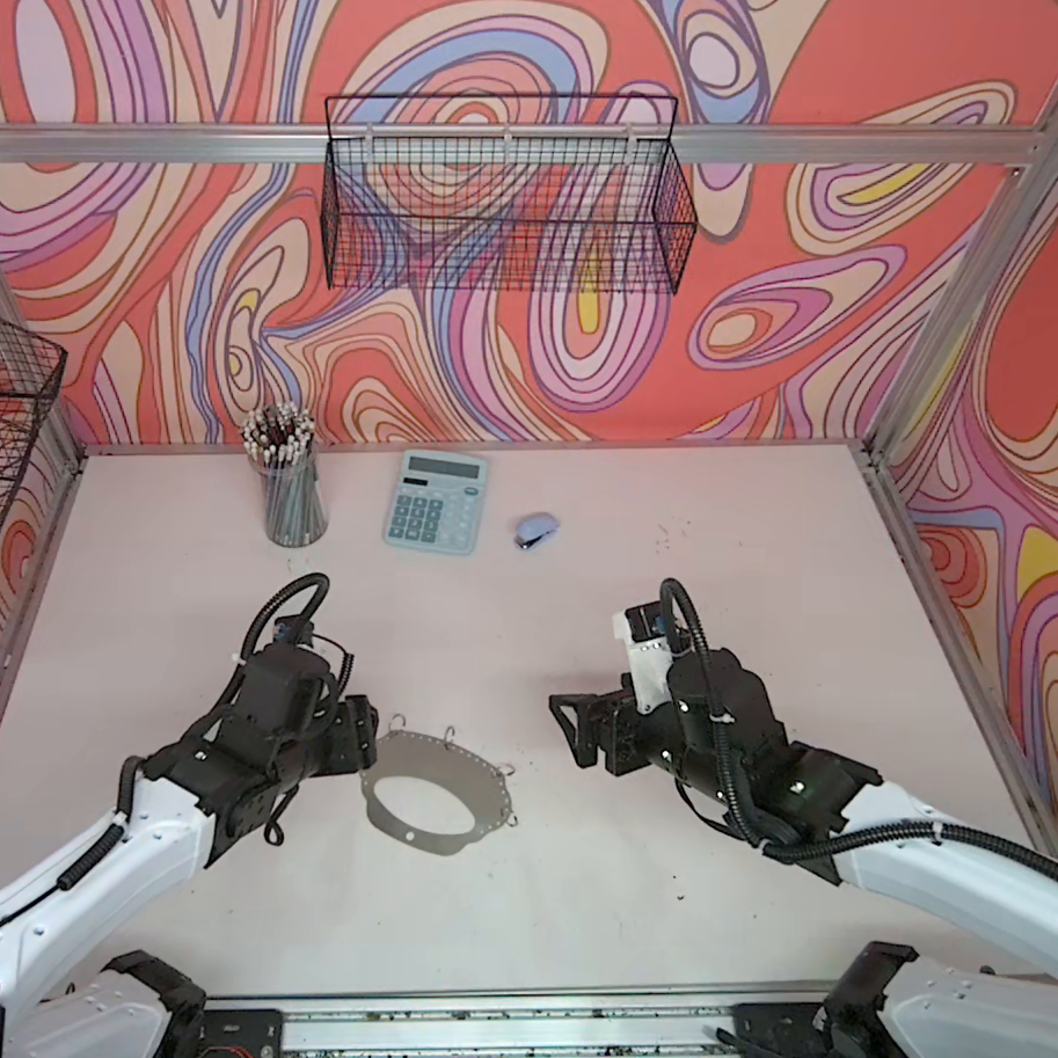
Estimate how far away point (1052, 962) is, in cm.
47.9
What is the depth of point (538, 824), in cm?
88.4
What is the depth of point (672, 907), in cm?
84.5
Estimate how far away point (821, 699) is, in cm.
99.5
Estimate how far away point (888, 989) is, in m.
0.649
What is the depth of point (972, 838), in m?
0.531
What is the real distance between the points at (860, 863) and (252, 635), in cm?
45.8
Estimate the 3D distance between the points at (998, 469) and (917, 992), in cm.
66.4
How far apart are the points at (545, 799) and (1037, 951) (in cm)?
48.5
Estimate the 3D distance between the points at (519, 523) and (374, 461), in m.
0.276
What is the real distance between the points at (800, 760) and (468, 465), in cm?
65.0
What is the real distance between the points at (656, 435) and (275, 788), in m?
0.858
